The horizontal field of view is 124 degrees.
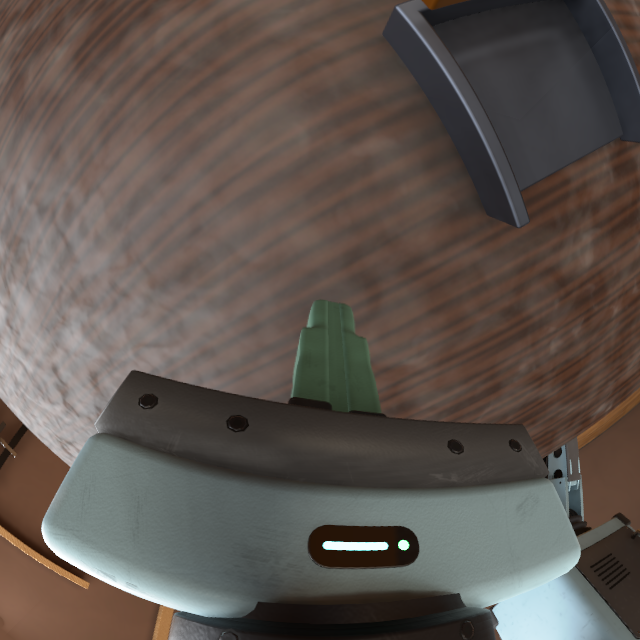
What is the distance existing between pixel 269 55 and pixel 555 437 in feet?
1.575

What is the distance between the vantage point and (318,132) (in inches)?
5.56

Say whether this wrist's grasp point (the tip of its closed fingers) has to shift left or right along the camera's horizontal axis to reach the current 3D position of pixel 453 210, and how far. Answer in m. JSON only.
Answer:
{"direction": "right", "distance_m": 0.077}

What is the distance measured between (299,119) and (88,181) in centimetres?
15.3

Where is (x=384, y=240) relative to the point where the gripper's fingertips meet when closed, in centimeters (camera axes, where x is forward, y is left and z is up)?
(1.9, -3.4, 4.7)

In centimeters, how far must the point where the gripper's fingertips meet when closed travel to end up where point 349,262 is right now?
4.6

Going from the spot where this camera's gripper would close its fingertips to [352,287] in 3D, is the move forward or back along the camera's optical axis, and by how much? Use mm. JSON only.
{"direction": "forward", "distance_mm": 35}

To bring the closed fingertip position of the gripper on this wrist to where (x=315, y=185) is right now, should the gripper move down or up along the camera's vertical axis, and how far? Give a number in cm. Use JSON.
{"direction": "up", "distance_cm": 7.6}

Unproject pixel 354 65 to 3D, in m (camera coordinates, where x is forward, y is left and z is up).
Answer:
(0.120, -0.019, 0.140)

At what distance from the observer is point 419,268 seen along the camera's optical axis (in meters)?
0.180

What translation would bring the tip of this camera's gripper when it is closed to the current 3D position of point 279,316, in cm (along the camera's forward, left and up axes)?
(4.6, 3.2, 0.1)

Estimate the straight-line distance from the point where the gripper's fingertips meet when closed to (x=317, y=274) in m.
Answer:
0.042

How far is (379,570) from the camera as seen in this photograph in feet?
0.112

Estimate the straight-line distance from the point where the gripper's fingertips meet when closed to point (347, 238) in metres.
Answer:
0.053

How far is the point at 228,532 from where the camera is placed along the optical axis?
3.6cm

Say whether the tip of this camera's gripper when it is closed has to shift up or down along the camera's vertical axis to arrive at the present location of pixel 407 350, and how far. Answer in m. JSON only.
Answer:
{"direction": "down", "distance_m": 0.023}

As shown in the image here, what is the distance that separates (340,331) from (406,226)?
8.6 centimetres

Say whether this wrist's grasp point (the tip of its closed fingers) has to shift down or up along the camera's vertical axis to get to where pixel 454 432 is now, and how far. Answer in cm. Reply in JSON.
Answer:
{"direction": "down", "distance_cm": 2.9}

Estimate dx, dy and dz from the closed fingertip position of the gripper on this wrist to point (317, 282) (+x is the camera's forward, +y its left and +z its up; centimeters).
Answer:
(3.3, 0.6, 2.3)

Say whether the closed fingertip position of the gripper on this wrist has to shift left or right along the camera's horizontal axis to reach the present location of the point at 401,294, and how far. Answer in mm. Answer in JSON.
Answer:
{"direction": "right", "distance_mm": 49}
